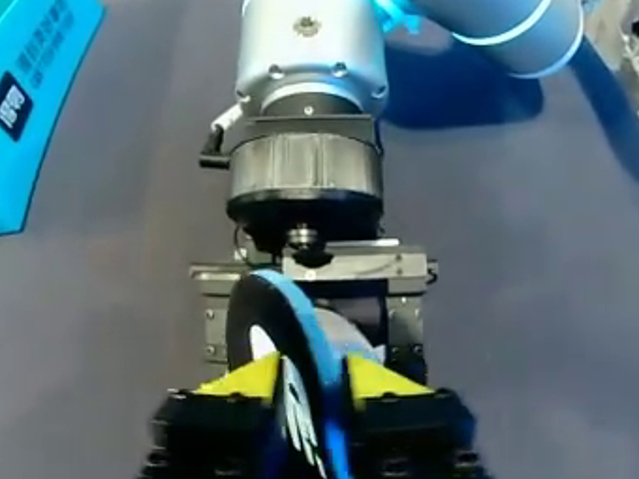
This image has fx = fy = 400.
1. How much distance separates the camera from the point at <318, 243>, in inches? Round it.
roughly 7 in
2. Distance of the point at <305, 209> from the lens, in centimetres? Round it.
roughly 15 cm
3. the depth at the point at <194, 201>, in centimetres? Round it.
roughly 31 cm
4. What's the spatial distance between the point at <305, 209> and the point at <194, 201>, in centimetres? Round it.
roughly 18 cm
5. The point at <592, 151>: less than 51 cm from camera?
yes
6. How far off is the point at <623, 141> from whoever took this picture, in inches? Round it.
roughly 12 in
